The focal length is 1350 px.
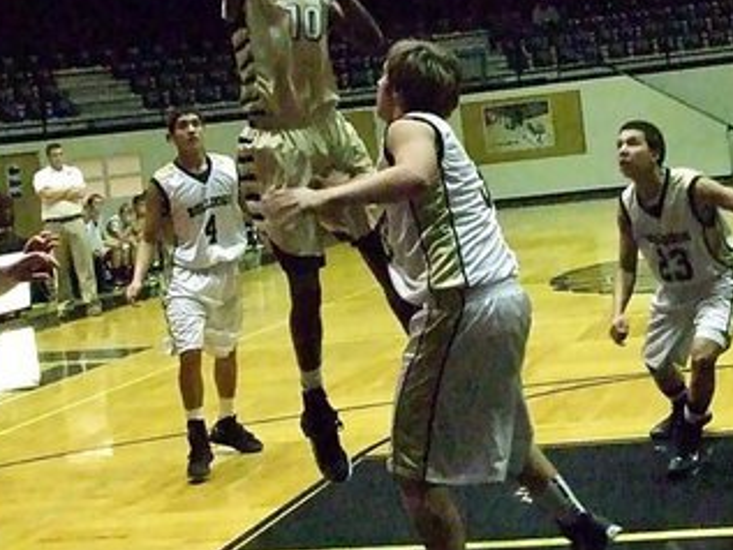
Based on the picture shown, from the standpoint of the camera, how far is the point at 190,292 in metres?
7.26

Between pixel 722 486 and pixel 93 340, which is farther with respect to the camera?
pixel 93 340

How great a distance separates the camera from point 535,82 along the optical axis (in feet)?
71.8

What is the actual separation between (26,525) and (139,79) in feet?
55.8

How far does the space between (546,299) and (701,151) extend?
35.0 feet

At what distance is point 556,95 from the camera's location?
21.7 m

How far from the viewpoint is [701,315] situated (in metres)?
5.64

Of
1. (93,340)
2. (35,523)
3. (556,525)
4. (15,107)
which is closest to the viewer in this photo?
(556,525)

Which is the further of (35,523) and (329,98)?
(35,523)

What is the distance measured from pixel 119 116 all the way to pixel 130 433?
570 inches

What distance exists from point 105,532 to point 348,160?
2.05 metres

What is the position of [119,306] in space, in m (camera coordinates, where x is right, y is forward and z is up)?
(-2.67, 15.33, -0.31)

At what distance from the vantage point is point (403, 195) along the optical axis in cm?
343

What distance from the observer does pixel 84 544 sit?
585cm

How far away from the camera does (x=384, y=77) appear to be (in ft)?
12.5

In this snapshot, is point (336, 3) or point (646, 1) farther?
point (646, 1)

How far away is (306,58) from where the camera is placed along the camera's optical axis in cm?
488

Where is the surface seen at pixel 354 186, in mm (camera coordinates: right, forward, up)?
(-26, 3328, 219)

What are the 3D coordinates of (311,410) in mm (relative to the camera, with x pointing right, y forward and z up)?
(-184, 4824, -463)

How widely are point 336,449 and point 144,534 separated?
4.41 ft

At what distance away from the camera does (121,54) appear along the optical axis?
2323 centimetres

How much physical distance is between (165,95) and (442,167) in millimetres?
19074

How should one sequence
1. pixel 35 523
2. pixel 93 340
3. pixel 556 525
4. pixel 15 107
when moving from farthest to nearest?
pixel 15 107 → pixel 93 340 → pixel 35 523 → pixel 556 525
